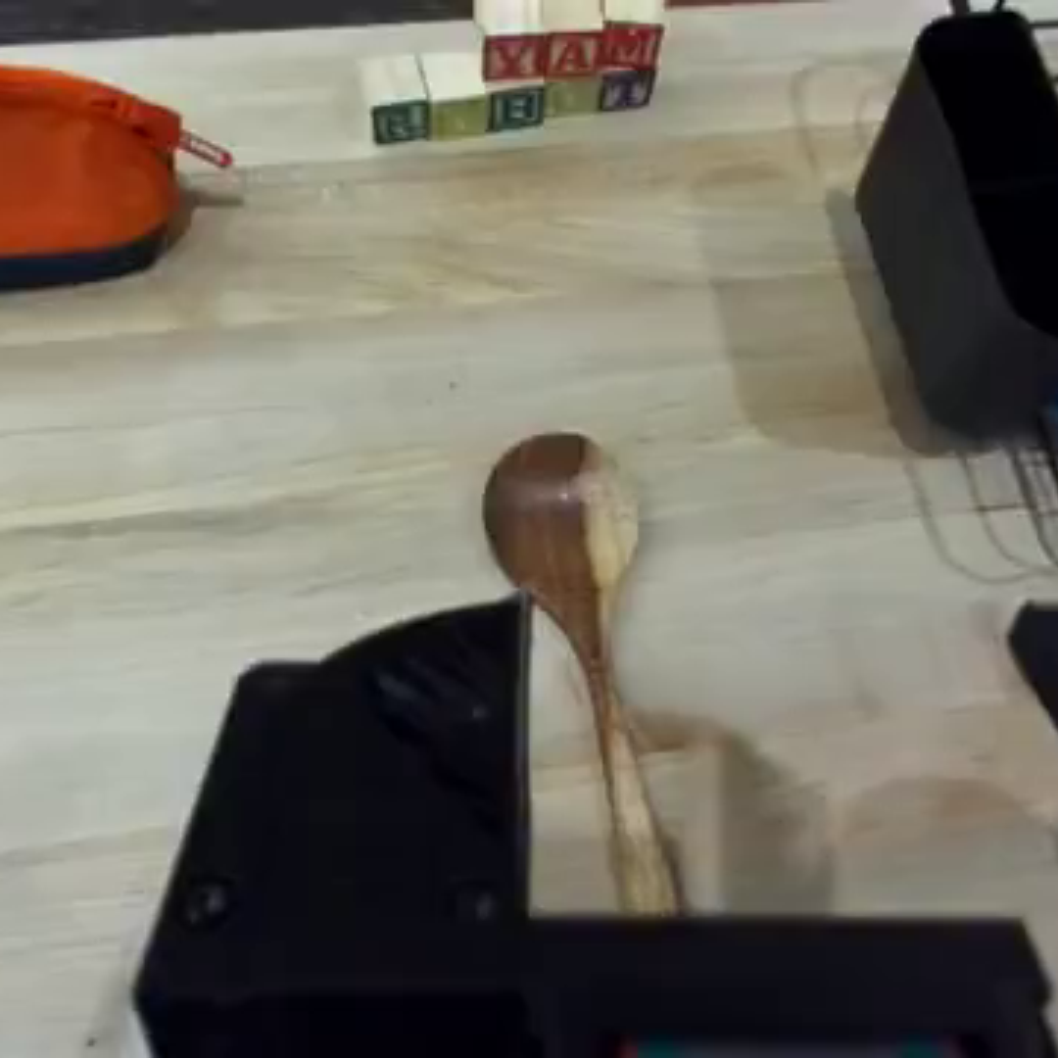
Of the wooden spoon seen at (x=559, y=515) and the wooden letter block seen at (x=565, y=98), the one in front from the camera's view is the wooden spoon.
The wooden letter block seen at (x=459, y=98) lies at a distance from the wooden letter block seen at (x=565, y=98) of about 5.8 cm.
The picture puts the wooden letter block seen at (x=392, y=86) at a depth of 52.8 cm.
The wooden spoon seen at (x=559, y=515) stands 2.1 cm high.
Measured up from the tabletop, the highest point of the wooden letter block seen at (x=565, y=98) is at 2.1 cm.
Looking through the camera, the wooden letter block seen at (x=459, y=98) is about 53.1 cm away.
